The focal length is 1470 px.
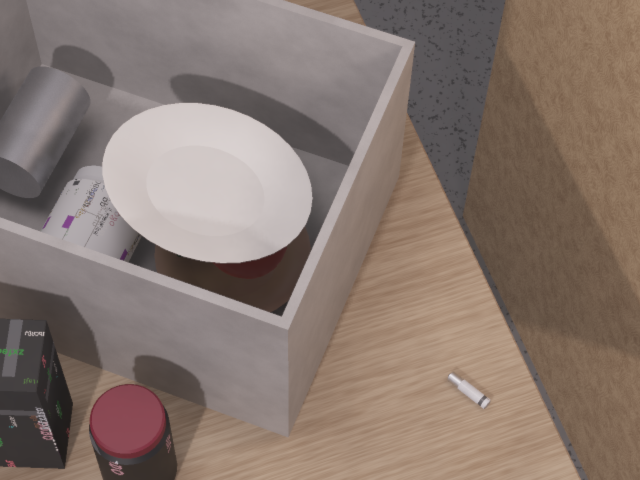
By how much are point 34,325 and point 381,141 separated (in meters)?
0.34

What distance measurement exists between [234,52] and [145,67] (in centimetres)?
12.2

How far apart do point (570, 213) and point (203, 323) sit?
80.0 cm

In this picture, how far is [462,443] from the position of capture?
133.3 centimetres

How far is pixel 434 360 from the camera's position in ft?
4.51

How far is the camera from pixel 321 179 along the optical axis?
146.6 centimetres

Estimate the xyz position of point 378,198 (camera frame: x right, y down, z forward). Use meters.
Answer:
(0.055, -0.039, 1.384)

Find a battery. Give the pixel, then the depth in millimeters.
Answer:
(468,390), 1348 millimeters

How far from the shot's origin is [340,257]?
1.28 metres

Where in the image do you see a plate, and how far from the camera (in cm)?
(207, 182), 131.4 cm

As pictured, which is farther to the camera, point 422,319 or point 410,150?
point 410,150

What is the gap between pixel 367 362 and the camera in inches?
53.99

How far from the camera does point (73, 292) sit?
1237 millimetres

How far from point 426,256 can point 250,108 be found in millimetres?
227

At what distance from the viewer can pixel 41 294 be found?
126.7cm

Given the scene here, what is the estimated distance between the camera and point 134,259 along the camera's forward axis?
1.42 meters

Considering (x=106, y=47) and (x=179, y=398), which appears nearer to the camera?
(x=179, y=398)

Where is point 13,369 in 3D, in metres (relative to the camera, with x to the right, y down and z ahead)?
(-0.245, 0.103, 1.175)

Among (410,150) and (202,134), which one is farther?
(410,150)
